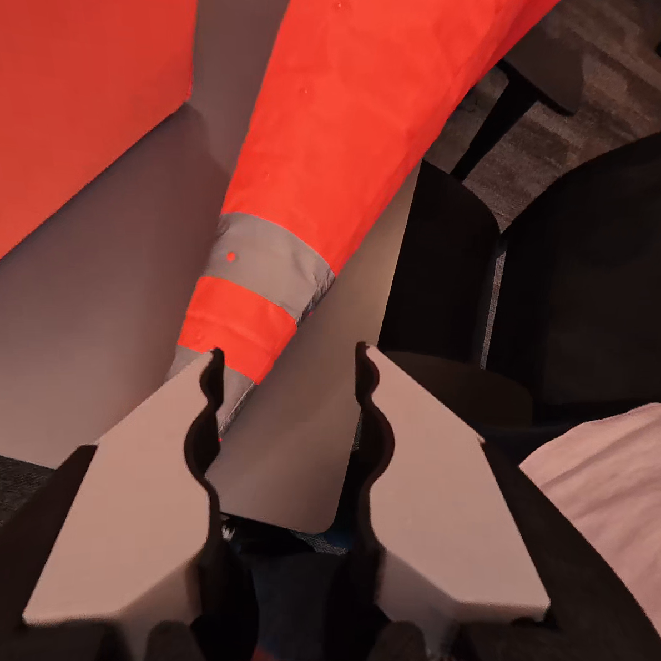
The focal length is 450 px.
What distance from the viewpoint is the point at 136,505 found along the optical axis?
0.237ft

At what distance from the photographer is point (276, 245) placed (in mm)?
390

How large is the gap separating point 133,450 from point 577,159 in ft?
6.982

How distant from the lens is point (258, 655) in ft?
1.623

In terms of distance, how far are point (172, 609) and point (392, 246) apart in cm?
55.6

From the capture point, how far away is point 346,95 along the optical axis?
40.5 cm

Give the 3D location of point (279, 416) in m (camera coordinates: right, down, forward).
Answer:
(-0.057, 0.097, 0.475)

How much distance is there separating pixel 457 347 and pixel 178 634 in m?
0.868

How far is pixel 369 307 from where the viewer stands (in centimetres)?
55.4

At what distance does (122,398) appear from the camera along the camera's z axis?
1.378 feet

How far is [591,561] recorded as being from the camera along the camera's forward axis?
69 millimetres

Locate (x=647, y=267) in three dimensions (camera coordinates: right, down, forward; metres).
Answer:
(0.436, -0.079, 0.678)

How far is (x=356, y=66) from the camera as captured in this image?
40.7cm

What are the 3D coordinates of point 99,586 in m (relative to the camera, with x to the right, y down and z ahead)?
(-0.034, 0.038, 0.058)

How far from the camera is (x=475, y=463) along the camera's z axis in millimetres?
88
